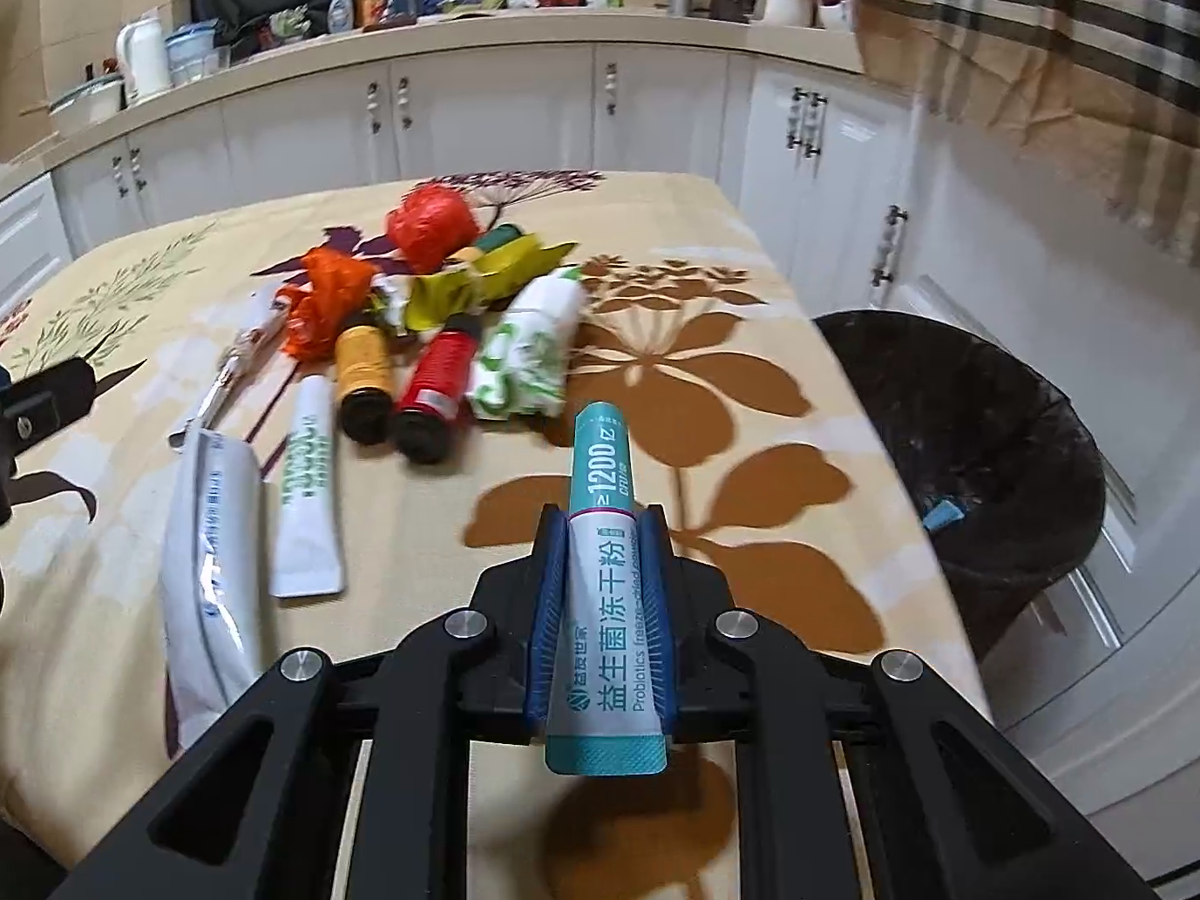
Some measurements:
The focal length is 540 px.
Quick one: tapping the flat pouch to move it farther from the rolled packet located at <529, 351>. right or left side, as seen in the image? right
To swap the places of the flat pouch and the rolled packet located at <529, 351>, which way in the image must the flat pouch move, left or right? right
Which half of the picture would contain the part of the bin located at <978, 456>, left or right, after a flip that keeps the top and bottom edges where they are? left
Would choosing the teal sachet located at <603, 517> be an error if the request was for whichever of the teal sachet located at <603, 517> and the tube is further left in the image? yes
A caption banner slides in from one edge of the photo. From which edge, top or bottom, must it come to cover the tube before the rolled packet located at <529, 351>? bottom
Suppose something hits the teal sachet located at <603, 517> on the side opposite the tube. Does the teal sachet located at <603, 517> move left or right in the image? left
